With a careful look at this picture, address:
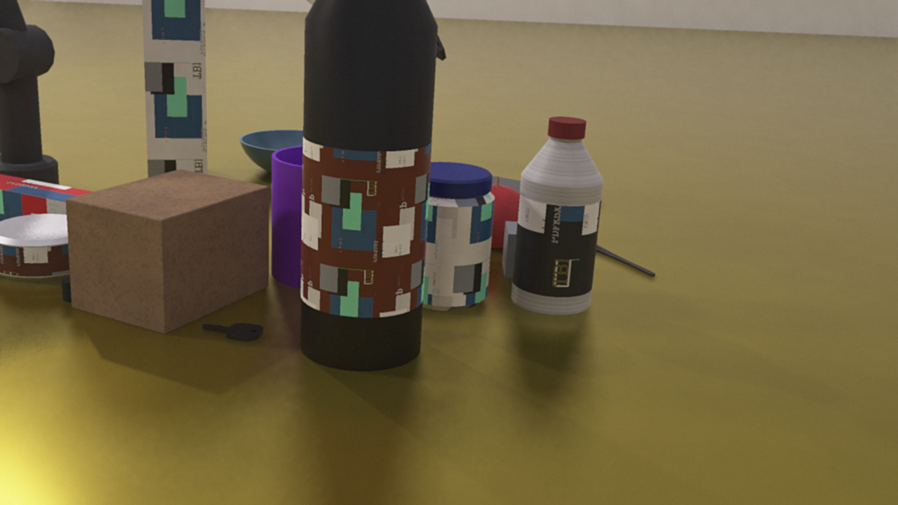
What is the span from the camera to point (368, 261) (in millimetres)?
676

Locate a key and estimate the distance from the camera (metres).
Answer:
(238, 331), 0.745 metres

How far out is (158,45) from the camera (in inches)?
43.69

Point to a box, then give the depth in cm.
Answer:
(168, 247), 72.6 cm

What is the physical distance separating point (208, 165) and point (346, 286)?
0.619 meters

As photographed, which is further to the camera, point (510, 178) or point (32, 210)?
point (510, 178)

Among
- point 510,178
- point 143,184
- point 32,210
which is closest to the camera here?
point 143,184

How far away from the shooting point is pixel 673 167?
1.389 meters

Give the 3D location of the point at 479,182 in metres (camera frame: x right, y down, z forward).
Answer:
(0.024, -0.055, 0.794)

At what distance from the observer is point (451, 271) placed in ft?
2.637

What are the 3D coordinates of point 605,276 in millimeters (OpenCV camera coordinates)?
(143, 22, 926)

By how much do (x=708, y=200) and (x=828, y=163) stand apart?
35.8 centimetres

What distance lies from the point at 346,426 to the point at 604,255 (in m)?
0.436

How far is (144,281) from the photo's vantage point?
0.737 meters

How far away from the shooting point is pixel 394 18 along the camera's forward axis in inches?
24.95

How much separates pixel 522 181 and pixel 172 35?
498 mm

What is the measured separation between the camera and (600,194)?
81.7 centimetres

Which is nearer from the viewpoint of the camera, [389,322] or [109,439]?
[109,439]

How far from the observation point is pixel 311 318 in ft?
2.307
